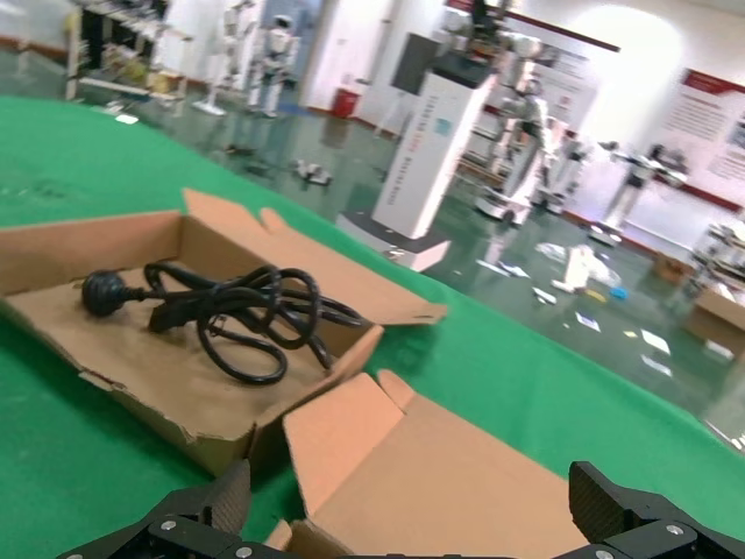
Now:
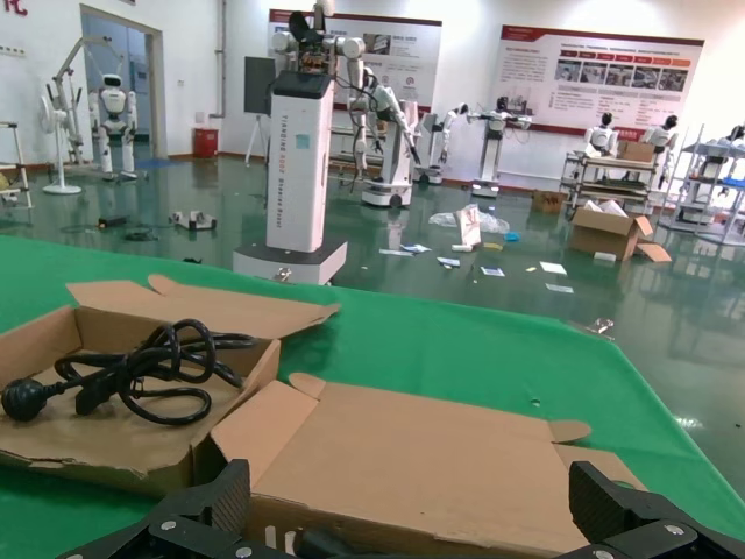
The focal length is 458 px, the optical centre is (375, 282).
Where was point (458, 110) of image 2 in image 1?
[605, 144]
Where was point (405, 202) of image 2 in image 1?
[518, 220]
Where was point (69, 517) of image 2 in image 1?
[100, 448]
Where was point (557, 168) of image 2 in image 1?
[692, 237]
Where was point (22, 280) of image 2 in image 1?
[146, 172]
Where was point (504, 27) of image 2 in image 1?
[690, 72]
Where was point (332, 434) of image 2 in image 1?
[415, 468]
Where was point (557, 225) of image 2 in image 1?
[671, 297]
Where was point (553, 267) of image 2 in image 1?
[655, 340]
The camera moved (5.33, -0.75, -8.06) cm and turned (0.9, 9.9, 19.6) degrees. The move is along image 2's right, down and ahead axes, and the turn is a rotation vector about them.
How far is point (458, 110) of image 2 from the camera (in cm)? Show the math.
Match in image 1: (605, 144)
Lens distortion: small
With the camera's turn undone = (605, 144) rotated by (-0.9, -9.9, -19.6) degrees = (460, 108)
Parallax in x = 460 - 458 = 2 px, too small to triangulate
Depth by eye ≈ 638.5 cm
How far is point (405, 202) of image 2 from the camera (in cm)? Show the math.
Match in image 1: (518, 220)
Lens distortion: small
With the camera's turn undone = (518, 220) rotated by (-0.9, -9.9, -19.6) degrees = (410, 199)
Parallax in x = 410 - 405 = 5 px, too small to triangulate
Depth by eye ≈ 554.8 cm
